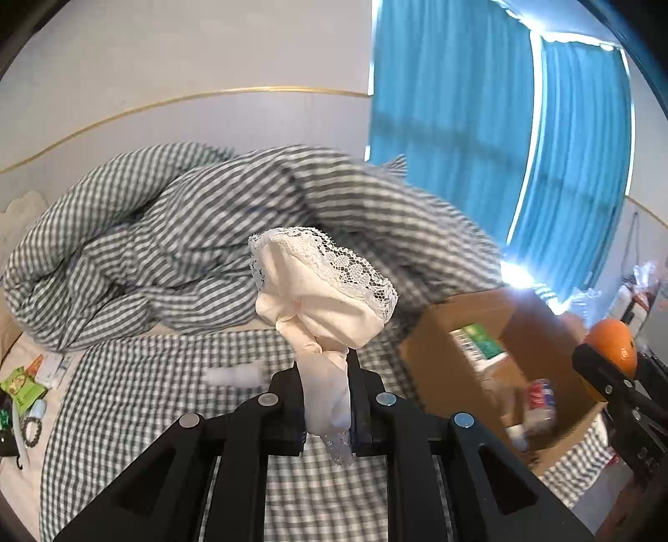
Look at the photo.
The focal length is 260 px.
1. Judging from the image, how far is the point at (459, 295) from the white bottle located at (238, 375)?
Approx. 37.7 cm
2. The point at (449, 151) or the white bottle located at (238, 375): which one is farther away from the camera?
The point at (449, 151)
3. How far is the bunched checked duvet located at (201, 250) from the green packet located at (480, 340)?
Approx. 51.6 cm
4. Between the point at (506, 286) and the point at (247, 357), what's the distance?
Approx. 50.8 cm
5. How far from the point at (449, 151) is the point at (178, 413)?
Approx. 185.0 cm
